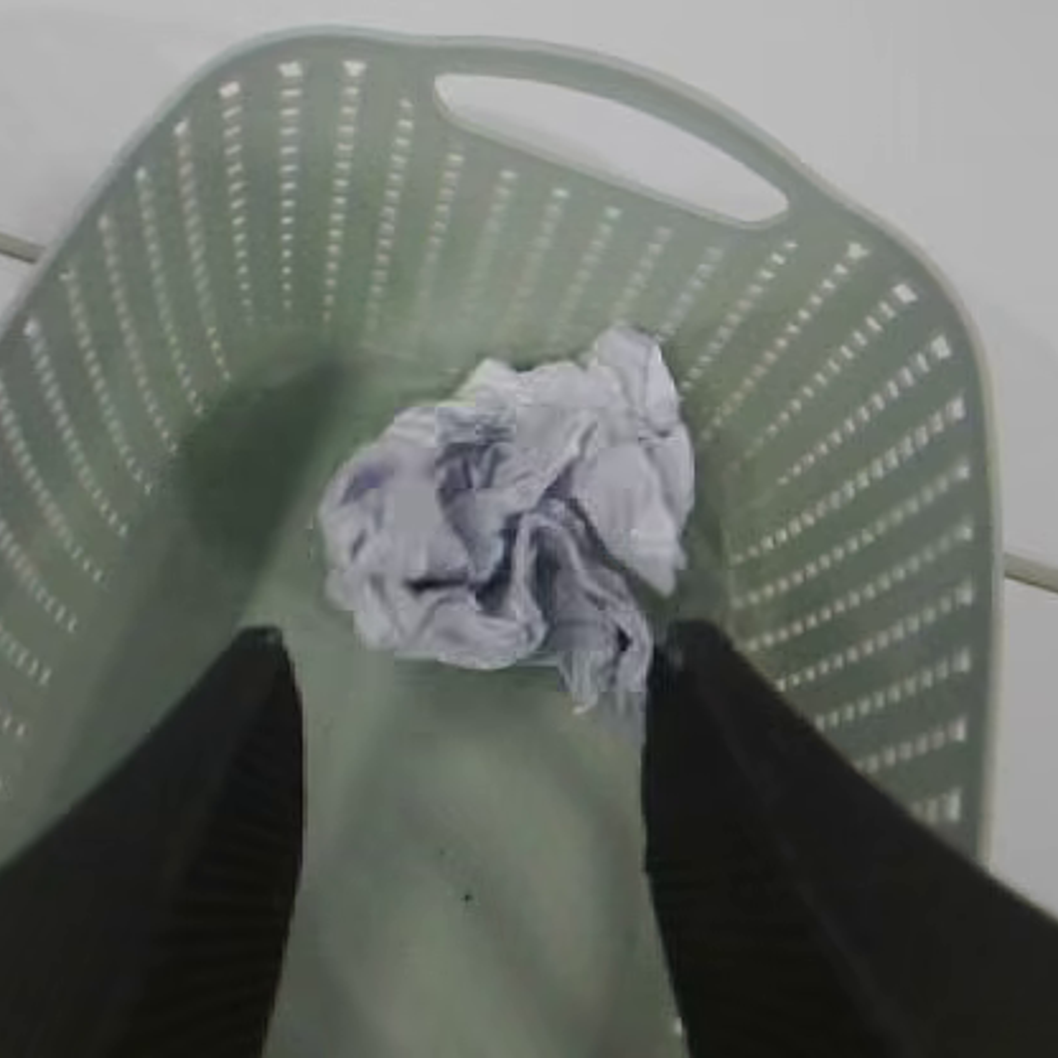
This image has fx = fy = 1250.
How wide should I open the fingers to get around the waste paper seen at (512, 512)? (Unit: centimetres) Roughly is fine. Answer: Just about 7 centimetres.
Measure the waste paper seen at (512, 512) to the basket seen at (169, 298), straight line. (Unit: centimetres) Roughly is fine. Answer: 8 centimetres or so.
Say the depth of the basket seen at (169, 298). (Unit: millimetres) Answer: I'd say 236 millimetres.
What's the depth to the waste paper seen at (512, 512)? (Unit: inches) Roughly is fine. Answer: Roughly 9 inches.
